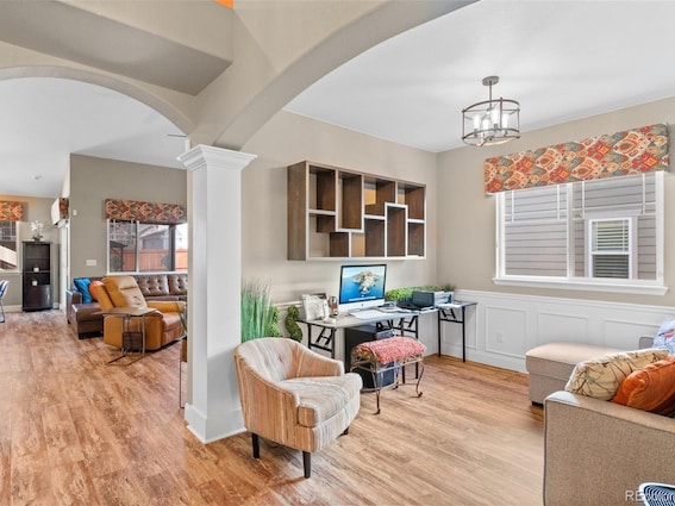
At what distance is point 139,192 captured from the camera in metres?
7.02

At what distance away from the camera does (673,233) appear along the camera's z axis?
3532 mm

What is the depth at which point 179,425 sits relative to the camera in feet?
9.58

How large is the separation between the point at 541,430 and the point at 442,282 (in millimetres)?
2430

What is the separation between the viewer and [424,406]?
340 cm

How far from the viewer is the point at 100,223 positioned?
21.7ft

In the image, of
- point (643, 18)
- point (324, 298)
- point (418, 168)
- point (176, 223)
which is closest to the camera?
point (643, 18)

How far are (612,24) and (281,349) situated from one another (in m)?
2.97

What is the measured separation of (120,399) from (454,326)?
379cm

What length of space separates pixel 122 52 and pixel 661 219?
440 cm

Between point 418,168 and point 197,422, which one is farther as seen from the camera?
point 418,168

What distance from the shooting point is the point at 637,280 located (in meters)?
3.76

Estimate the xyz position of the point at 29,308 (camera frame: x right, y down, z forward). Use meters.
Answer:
(-6.94, 1.26, 8.54)

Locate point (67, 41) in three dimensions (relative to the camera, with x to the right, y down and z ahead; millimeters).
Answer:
(-1435, -1125, 2023)

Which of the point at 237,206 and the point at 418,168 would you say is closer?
the point at 237,206

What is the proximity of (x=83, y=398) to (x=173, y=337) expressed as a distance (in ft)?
6.61

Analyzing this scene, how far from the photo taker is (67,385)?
12.2 ft

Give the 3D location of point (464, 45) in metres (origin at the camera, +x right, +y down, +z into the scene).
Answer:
(0.83, -1.36, 2.62)

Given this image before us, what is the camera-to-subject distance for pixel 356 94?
339 centimetres

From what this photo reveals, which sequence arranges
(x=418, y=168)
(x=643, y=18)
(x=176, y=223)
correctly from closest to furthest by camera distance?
(x=643, y=18), (x=418, y=168), (x=176, y=223)

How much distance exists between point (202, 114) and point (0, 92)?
2.54 m

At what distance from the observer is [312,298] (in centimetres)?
367

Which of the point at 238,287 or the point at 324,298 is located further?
the point at 324,298
